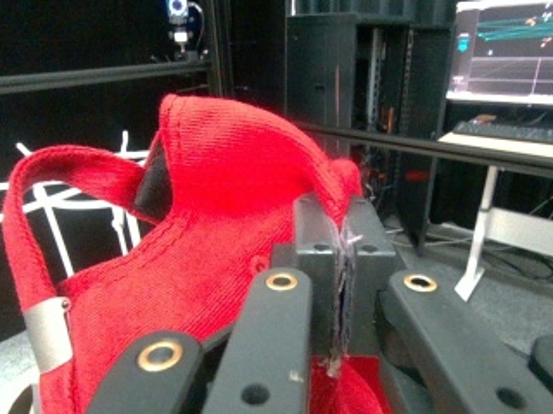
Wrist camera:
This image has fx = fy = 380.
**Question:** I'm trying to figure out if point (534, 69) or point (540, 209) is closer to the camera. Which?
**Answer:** Point (534, 69).

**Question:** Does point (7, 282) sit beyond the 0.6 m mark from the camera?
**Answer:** Yes.

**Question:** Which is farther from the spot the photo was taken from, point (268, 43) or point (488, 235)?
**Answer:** Point (488, 235).

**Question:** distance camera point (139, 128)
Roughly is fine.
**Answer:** About 1.4 m.

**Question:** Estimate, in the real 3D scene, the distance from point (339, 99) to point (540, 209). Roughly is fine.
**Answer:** About 1.1 m.

